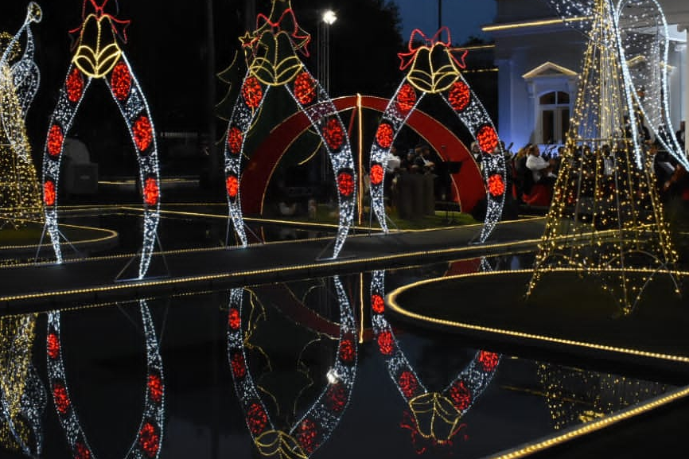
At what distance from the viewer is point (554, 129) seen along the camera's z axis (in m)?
38.0

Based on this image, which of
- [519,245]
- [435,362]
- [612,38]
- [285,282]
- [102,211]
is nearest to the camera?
[435,362]

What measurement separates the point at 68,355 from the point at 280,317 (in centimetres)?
246

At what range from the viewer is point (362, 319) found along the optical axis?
10.9 m

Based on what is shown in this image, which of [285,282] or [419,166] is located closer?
[285,282]

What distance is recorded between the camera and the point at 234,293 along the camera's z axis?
12.7 meters

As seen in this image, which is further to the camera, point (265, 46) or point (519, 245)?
point (265, 46)

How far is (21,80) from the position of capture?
57.7ft

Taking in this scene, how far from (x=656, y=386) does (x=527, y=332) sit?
6.07ft

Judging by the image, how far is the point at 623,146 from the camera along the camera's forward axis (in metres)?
11.1

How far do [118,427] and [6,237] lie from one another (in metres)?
11.9

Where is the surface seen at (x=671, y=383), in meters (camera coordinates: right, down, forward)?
(2.53, 1.19, 7.92)

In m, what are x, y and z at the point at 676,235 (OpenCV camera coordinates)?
(4.56, 0.08, 13.97)

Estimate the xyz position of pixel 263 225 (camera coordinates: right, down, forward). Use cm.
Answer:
(-166, -9, 2134)

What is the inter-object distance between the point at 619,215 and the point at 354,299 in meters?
3.22

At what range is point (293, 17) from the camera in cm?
2263

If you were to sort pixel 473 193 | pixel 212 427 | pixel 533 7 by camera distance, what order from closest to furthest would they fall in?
pixel 212 427
pixel 473 193
pixel 533 7

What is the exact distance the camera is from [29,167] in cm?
1811

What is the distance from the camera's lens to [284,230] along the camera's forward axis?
20243 millimetres

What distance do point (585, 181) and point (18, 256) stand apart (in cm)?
1032

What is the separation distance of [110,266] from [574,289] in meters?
6.34

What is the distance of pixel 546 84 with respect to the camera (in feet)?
123

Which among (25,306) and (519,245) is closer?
(25,306)
